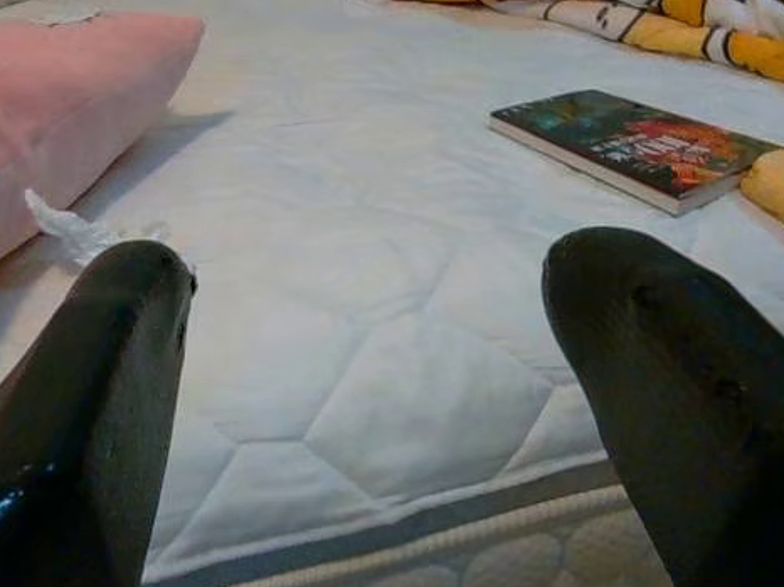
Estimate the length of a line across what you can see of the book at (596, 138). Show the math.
Physical size ≈ 20.9 cm
Endpoints: (504, 109), (737, 183)
Size in pixels = sqrt((737 - 504)^2 + (183 - 109)^2) = 244 px
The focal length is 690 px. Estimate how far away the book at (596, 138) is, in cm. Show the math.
Depth = focal length * physical size / size in pixels = 690 * 20.9 / 244 = 59.1 cm
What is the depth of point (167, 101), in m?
0.62
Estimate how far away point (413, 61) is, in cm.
82.6
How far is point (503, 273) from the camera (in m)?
0.47
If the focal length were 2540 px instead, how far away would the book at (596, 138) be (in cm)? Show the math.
Depth = focal length * physical size / size in pixels = 2540 * 20.9 / 244 = 217.6 cm
